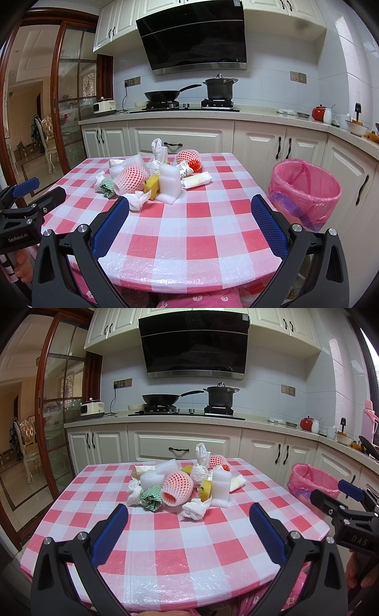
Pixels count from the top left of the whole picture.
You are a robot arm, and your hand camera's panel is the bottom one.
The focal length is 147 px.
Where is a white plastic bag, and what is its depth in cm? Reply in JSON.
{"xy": [201, 456], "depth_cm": 42.7}
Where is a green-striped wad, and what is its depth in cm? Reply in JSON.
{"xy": [152, 498], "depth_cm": 33.2}
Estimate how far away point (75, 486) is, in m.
0.418
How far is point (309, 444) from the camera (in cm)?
73.1
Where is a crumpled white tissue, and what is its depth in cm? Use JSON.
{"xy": [195, 509], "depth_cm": 31.3}
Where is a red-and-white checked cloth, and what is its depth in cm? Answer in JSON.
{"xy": [166, 535], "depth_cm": 27.8}
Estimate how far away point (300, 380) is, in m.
0.999
